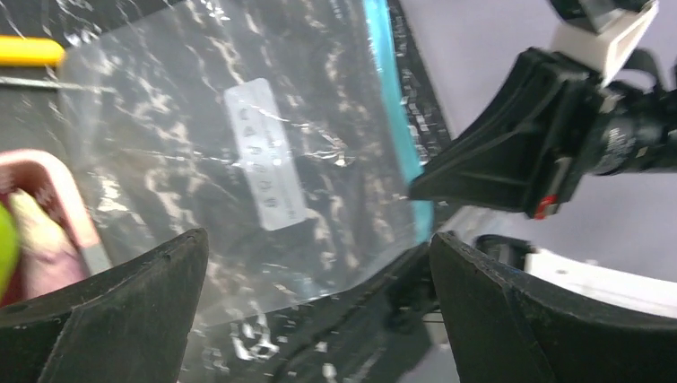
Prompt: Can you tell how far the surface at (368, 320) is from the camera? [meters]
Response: Estimated at 0.496 m.

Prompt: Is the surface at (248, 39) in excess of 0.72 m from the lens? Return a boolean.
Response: false

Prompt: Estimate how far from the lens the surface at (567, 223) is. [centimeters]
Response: The depth is 72.5 cm.

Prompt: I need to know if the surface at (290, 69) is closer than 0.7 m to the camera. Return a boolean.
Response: true

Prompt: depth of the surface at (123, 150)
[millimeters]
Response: Its depth is about 333 mm.

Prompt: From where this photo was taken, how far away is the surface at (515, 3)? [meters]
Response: Looks like 0.638 m.

